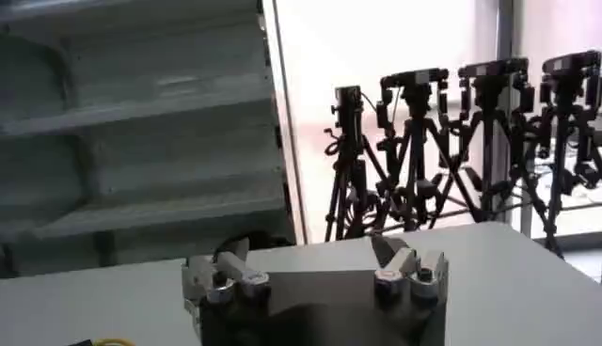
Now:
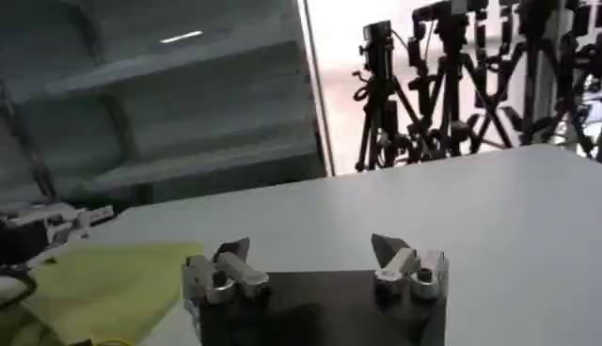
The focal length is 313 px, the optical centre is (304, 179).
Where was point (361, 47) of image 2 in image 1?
[333, 107]
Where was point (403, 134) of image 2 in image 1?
[372, 191]
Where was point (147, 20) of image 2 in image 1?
[124, 65]
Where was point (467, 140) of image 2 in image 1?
[433, 198]
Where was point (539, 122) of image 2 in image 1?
[496, 185]
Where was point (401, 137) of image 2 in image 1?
[369, 194]
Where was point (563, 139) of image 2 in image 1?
[520, 200]
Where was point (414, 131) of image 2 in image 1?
[382, 188]
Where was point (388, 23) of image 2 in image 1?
[357, 88]
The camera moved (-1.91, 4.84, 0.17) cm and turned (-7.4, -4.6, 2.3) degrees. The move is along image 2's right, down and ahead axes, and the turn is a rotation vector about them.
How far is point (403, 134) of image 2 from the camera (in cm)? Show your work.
Same point in image 1: (372, 191)
Lens distortion: small
With the camera's turn undone = (372, 191) rotated by (7.4, 4.6, -2.3) degrees = (399, 147)
Parallax in y = 147 − 134 = 13 px
Pixels from centre = 147 − 179 = -32 px
Depth = (focal length × move down − pixels from centre × move ahead) / parallax = (313 × 4.84 − (-32) × 0.17) / 13 = (1514.92 − (-5.44)) / 13 = 1520.36 / 13 = 117.0 cm
